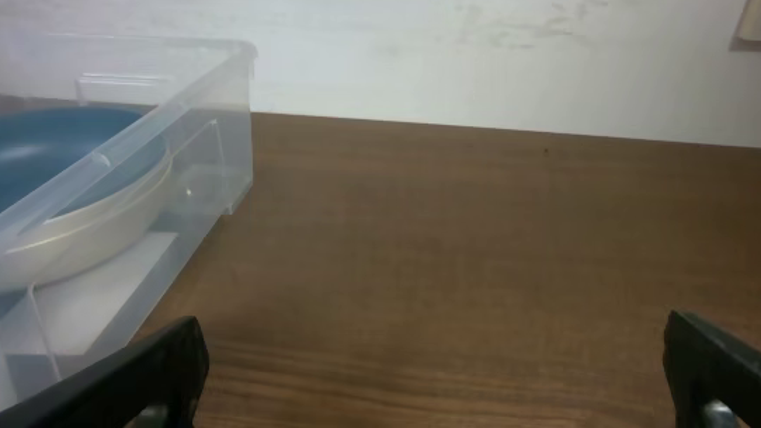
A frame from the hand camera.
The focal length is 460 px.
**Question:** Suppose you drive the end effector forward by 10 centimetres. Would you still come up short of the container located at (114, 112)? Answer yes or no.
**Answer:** yes

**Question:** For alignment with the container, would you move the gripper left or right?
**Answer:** left

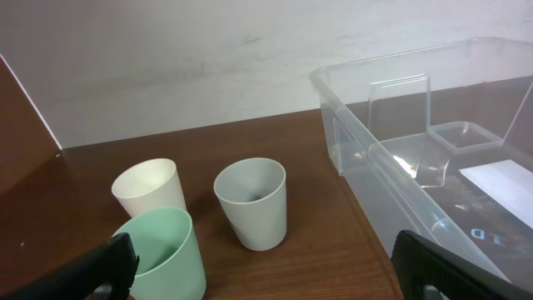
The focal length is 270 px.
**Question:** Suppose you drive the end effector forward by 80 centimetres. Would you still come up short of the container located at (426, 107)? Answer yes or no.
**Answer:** no

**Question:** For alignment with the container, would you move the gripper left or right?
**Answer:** right

